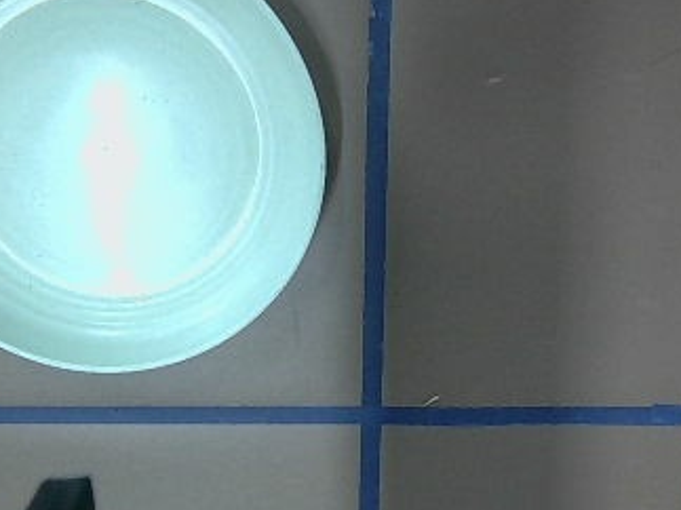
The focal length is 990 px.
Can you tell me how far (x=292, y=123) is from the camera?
0.428 m

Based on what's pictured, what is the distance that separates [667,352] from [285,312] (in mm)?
185

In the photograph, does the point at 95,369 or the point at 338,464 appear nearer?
the point at 95,369

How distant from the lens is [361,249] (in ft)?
1.510

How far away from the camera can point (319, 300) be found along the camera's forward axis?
0.468 metres

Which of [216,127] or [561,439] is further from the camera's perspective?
[561,439]

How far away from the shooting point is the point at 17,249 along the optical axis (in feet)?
1.480

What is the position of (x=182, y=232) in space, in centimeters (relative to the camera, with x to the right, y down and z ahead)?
(-7.2, -1.0, 45.0)

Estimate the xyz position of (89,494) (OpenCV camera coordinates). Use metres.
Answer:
(-0.036, 0.034, 0.140)

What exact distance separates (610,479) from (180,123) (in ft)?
0.905

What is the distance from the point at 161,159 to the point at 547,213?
177 millimetres

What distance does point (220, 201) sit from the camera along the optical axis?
17.54 inches

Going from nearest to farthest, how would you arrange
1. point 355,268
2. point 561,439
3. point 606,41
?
point 606,41 → point 355,268 → point 561,439

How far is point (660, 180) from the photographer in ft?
1.483

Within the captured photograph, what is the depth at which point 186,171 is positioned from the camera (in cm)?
44.2

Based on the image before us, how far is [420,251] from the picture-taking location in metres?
0.461

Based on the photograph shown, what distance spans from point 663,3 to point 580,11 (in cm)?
3.5

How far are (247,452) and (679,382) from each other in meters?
0.215

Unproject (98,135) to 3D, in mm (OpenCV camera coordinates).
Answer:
(-108, -53, 437)

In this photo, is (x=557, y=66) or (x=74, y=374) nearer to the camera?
(x=557, y=66)

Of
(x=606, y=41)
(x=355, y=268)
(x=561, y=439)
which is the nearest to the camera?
(x=606, y=41)

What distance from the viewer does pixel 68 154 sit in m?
0.439

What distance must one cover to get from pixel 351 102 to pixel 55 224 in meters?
0.145
